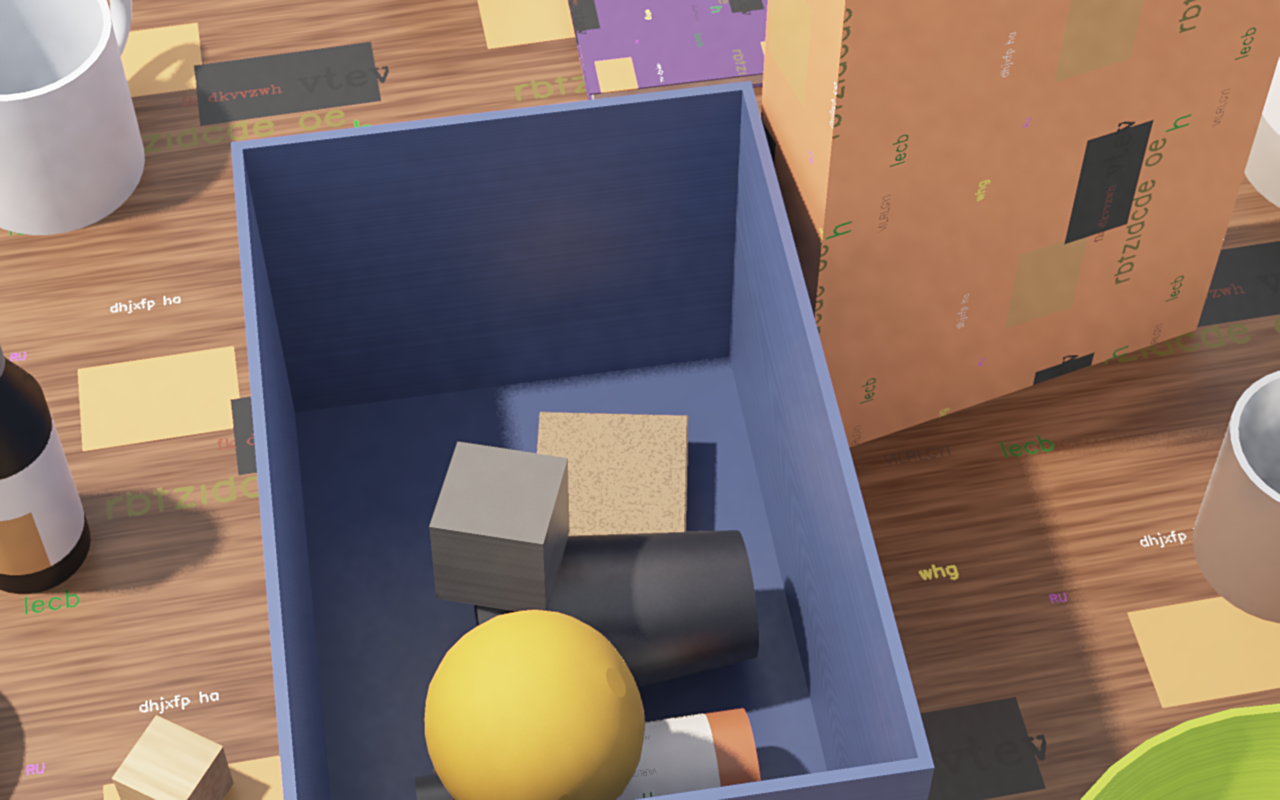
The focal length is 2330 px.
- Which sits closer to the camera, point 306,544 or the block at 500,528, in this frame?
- the block at 500,528
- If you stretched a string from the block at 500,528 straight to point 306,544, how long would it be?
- 0.156 meters
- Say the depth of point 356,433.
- 1.006 meters
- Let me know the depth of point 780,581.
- 0.961 meters
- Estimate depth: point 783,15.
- 0.846 meters
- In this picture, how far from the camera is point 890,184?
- 0.872 meters
